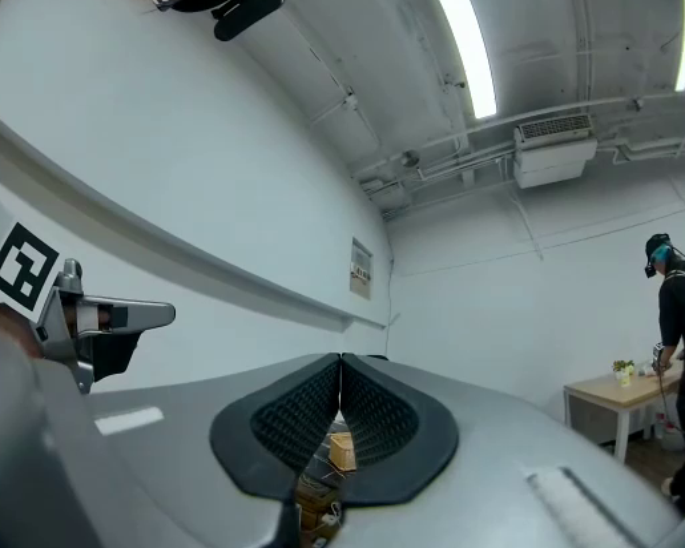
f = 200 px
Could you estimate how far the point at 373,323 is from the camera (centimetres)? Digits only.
204.5
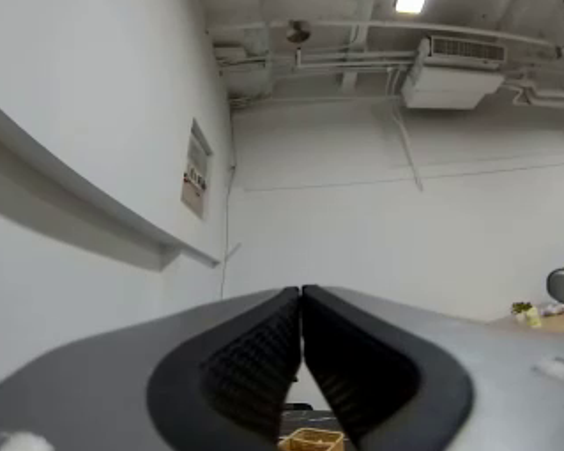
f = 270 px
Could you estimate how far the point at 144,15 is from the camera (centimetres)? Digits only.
77.8
